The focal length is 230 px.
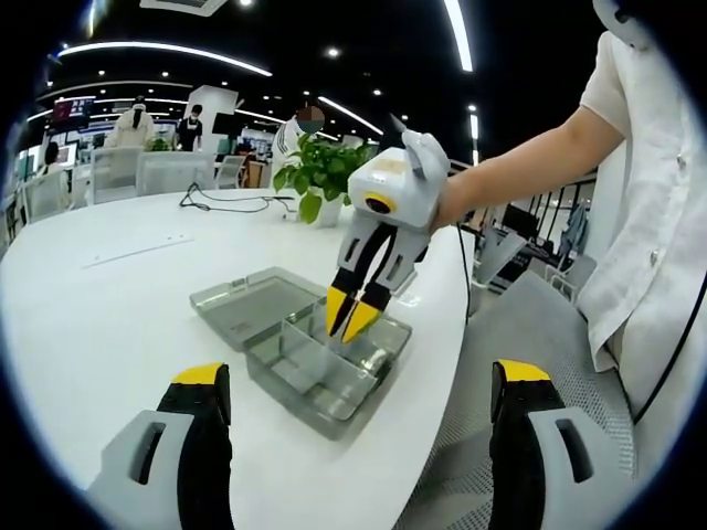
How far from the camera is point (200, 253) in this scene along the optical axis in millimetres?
389

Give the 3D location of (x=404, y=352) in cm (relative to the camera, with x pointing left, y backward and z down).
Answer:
(-6.3, -29.5, 12.1)

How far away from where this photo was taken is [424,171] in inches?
6.40

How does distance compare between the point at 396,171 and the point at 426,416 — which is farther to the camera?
the point at 426,416

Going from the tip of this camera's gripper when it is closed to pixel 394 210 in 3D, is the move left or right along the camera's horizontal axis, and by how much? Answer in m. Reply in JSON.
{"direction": "right", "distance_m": 0.026}

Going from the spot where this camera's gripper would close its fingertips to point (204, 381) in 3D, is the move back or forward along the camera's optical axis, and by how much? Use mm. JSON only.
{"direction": "back", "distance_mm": 40}

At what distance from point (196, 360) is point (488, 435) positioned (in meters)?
0.318

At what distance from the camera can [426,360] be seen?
28.7 centimetres

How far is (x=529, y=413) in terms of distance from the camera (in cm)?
5.1

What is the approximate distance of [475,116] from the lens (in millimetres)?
3440

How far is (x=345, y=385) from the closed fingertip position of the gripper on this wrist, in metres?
0.129

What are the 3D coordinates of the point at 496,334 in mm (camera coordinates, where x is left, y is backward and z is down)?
(-204, -290, 104)

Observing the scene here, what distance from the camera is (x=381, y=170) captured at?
169mm

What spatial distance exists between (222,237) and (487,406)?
1.946 ft

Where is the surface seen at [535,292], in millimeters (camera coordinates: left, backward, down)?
(-266, -275, 43)

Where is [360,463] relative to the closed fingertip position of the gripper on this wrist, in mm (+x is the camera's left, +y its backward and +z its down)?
(2, -26, 109)

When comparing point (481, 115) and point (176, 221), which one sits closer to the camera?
point (176, 221)

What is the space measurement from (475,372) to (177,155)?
1.362 m

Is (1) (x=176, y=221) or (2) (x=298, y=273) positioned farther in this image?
(1) (x=176, y=221)

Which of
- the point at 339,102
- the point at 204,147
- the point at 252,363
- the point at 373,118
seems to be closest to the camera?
the point at 252,363

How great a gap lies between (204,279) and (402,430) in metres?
0.351

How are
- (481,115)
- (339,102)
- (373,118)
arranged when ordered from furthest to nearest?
(373,118) > (339,102) > (481,115)

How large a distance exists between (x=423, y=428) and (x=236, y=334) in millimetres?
215

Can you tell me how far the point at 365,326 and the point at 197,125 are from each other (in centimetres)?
463.6

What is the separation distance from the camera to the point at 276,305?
0.283 m

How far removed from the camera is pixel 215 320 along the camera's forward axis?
0.217 m

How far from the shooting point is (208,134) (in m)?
3.783
